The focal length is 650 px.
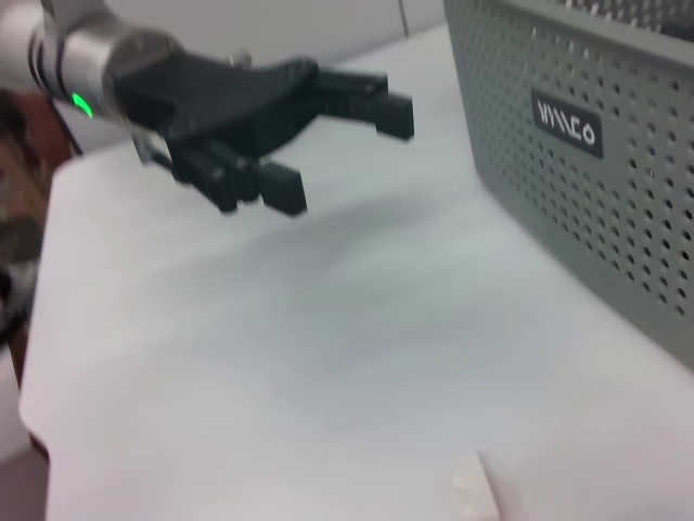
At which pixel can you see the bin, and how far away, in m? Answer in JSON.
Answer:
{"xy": [607, 174], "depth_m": 0.298}

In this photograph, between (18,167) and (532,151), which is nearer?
(532,151)

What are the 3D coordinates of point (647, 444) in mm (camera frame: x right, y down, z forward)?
(128, 79, 289)

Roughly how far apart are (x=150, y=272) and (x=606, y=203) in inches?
13.23

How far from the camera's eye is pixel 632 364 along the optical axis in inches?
12.71

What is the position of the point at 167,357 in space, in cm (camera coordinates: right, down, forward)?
(-11.8, 6.0, 41.7)

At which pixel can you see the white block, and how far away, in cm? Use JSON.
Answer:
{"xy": [472, 494], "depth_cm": 29.1}

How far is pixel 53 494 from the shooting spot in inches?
13.86

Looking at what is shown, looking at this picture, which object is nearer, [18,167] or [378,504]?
[378,504]

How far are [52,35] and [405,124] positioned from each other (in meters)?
0.20

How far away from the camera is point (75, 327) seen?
47.0 centimetres

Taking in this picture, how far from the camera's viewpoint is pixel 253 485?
325mm

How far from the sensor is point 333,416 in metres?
0.34

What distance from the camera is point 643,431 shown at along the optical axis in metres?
0.29

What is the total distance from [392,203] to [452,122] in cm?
12.4

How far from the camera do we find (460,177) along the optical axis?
49.6 centimetres

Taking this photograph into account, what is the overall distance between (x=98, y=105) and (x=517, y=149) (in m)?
0.23

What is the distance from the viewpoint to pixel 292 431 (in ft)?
1.13
